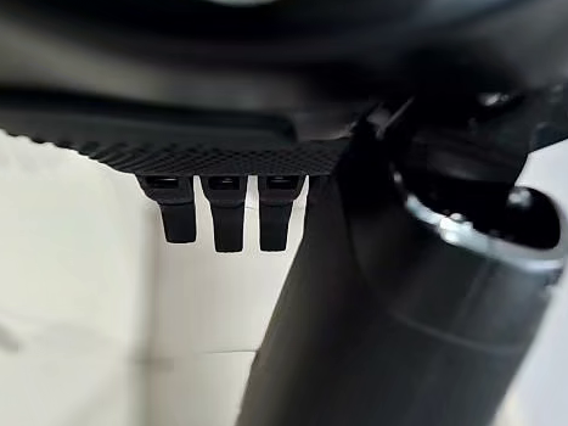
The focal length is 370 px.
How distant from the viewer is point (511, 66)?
2.43 inches

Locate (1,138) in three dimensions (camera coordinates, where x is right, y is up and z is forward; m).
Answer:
(-0.235, 0.062, 0.297)

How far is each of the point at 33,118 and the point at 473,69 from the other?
7.9 cm

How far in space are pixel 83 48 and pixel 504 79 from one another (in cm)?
6.9

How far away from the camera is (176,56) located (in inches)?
2.23

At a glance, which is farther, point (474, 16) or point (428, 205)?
point (428, 205)

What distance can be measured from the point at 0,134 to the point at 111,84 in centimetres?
31.5

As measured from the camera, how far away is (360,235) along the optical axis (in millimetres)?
76

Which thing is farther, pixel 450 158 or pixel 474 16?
pixel 450 158

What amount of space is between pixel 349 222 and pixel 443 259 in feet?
0.06

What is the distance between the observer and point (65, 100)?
0.210ft

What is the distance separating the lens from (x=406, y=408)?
0.08 meters

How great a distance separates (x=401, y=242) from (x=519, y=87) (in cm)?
3.4

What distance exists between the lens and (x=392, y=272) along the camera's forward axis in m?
0.07

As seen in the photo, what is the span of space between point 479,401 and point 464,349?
0.65 inches

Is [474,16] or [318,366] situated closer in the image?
[474,16]

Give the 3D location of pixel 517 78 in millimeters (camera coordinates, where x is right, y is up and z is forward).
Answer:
(40, 23, 65)

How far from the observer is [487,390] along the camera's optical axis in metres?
0.08

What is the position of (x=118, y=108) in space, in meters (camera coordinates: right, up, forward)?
(-0.030, 0.019, 0.065)

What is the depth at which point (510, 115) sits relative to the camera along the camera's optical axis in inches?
2.76

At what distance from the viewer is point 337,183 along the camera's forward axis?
0.08 metres
